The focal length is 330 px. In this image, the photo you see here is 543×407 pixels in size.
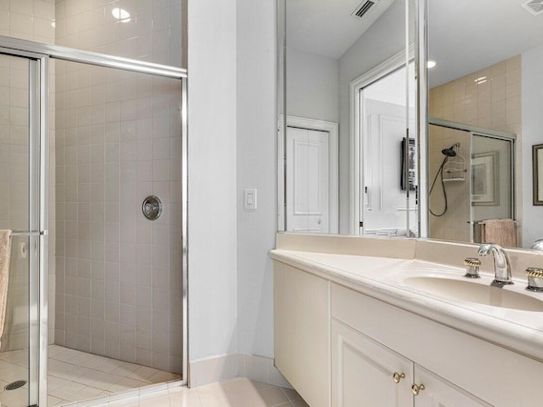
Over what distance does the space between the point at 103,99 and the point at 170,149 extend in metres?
0.67

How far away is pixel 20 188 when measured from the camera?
156 cm

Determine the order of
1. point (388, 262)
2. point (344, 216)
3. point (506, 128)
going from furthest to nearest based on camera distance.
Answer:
point (344, 216) → point (388, 262) → point (506, 128)

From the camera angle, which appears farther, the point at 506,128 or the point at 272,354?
the point at 272,354

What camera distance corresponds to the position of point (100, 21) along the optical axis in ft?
7.52

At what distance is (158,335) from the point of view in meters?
2.10

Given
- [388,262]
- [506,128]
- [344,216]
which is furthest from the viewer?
[344,216]

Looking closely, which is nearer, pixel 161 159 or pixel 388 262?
pixel 388 262

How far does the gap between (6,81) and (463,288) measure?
2.09 metres

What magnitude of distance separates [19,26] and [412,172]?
9.35 ft

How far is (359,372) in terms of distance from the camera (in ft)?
3.65

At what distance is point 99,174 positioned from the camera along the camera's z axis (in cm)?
226

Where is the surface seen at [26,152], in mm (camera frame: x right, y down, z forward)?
(-1169, -241, 1572)

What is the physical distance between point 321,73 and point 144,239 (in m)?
1.49

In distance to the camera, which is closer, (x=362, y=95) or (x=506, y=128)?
(x=506, y=128)

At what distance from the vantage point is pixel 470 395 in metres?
0.74

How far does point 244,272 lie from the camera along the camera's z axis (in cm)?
192

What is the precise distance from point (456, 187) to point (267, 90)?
44.2 inches

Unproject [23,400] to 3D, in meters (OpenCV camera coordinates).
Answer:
(-1.18, 0.94, 1.56)

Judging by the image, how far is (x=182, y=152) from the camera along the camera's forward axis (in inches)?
73.8

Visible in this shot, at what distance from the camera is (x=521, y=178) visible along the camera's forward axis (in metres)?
1.11

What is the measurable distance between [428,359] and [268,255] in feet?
3.62

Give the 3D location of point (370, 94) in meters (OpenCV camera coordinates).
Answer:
(0.48, -0.52, 1.59)
